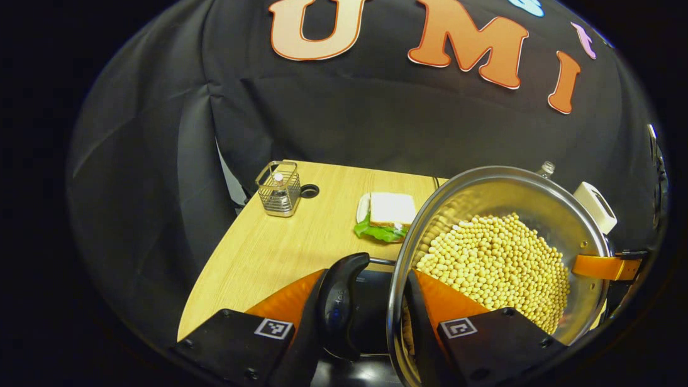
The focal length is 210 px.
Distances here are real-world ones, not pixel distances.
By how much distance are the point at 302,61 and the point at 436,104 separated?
382 mm

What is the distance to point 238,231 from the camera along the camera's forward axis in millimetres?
369

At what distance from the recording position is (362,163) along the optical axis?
0.62 m

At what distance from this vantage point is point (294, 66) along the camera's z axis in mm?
428

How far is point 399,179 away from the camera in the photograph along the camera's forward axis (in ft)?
1.78

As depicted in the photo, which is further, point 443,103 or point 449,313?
point 443,103

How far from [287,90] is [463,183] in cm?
54.8

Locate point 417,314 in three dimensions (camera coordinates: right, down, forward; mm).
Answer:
(35, 72, 80)

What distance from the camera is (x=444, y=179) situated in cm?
55.0

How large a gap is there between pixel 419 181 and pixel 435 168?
9.3 centimetres

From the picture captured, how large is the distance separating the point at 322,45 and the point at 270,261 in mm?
566

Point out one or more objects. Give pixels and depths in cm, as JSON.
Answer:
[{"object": "table", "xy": [264, 252], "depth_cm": 33.4}]

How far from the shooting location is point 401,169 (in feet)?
1.97

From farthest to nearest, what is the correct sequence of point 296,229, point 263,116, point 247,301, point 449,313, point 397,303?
point 263,116, point 296,229, point 247,301, point 397,303, point 449,313

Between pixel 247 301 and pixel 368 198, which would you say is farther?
pixel 368 198

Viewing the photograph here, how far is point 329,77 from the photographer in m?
0.44

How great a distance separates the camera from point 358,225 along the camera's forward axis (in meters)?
0.38

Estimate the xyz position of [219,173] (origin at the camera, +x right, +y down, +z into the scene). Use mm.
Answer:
(-480, -79, 655)
